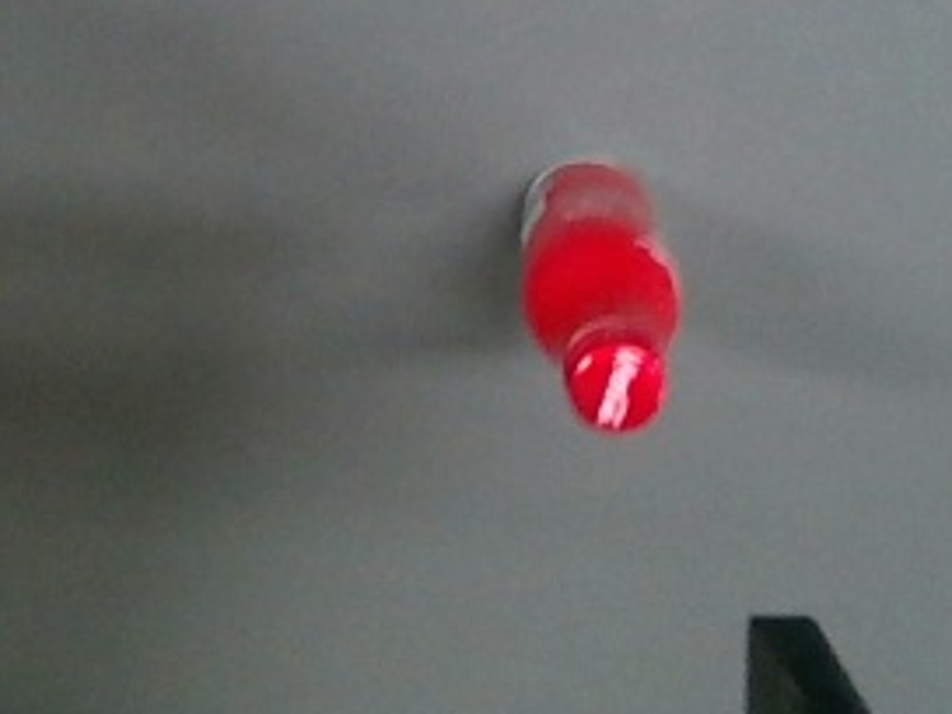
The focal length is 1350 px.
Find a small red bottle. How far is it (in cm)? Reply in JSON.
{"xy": [600, 292], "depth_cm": 41.5}
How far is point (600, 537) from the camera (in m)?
0.592
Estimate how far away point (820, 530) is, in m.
0.585
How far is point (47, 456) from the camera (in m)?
0.599
